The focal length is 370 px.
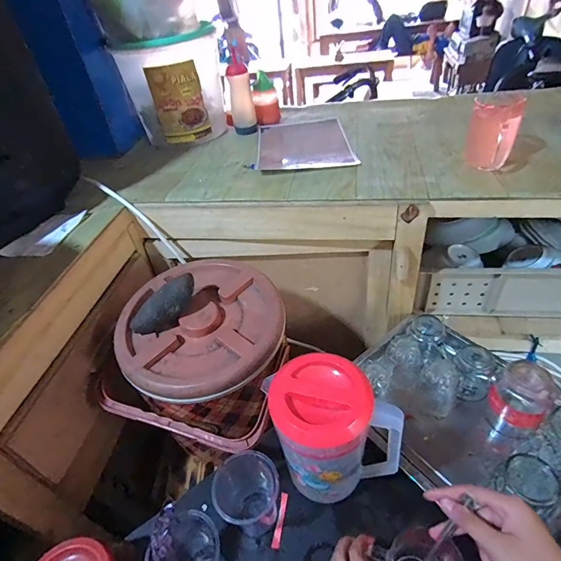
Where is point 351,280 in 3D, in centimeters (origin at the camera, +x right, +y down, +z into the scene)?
(15.5, 0.1, 80.2)

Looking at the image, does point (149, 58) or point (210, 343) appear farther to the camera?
point (149, 58)

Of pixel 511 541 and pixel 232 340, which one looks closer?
pixel 511 541

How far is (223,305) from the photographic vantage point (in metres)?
0.636

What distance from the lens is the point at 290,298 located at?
2.809 feet

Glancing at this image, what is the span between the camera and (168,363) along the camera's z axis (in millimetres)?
557

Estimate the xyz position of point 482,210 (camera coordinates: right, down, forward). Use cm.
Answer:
(33.7, -11.8, 61.7)

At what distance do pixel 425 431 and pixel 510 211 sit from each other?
395 mm

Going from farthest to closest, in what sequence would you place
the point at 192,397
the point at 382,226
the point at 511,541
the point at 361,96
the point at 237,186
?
the point at 361,96
the point at 237,186
the point at 382,226
the point at 192,397
the point at 511,541

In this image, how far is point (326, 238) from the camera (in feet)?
2.299

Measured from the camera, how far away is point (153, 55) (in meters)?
0.837

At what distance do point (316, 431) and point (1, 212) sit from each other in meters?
0.620

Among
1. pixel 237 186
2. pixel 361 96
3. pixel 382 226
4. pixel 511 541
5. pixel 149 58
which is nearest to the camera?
pixel 511 541

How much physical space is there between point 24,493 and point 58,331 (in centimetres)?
23.2

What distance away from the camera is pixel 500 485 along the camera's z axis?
1.516 feet

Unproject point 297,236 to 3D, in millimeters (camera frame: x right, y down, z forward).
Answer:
(33, -84, 709)

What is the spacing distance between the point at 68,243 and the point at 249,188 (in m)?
0.344

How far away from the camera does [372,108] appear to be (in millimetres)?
999

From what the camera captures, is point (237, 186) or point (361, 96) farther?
point (361, 96)

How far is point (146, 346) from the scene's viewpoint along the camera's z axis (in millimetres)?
581

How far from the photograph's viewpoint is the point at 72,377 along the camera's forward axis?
22.95 inches

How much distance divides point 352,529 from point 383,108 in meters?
0.956

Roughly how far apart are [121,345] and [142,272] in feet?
0.753
